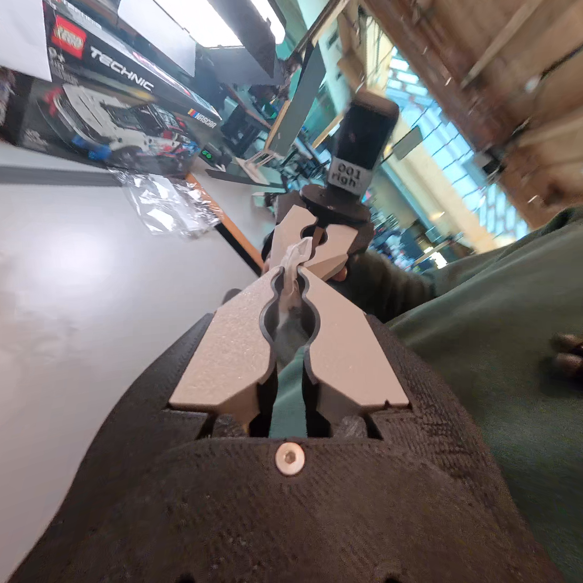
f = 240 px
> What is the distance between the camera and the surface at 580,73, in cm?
257.7 cm
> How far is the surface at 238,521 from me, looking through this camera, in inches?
1.7 in
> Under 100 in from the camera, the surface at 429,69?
nope
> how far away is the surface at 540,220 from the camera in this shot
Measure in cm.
432.8 cm
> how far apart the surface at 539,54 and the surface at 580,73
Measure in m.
0.521 m
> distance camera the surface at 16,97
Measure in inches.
17.2 in
